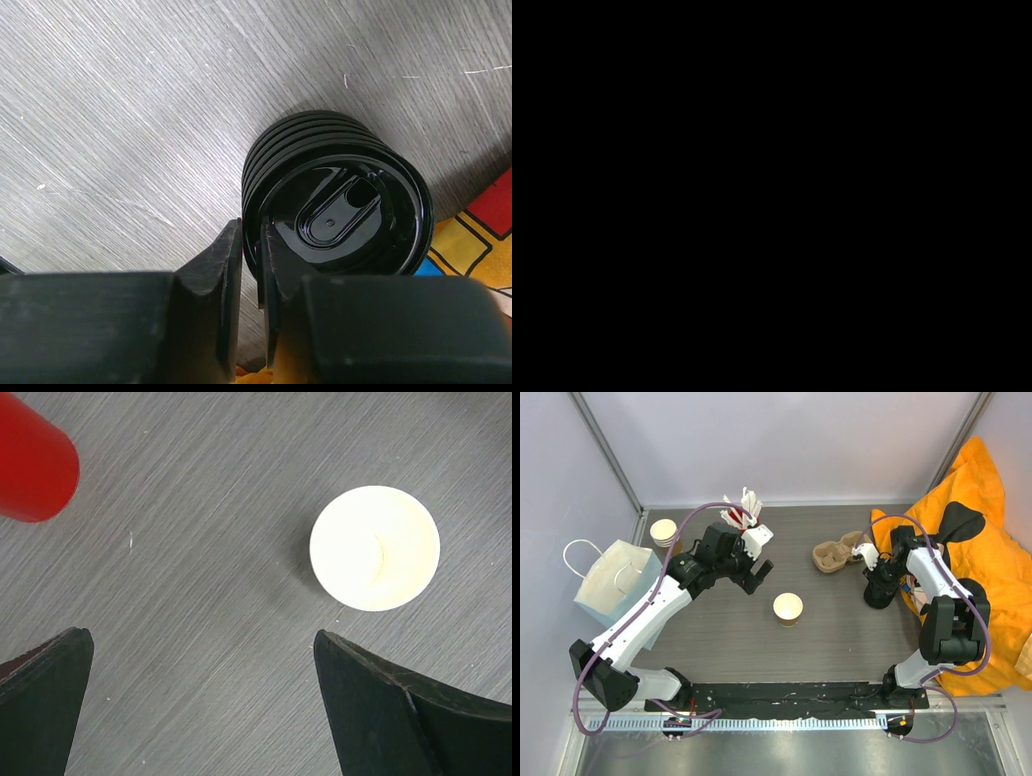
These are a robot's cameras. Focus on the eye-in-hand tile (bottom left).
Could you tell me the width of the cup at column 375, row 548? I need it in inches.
3.5 inches
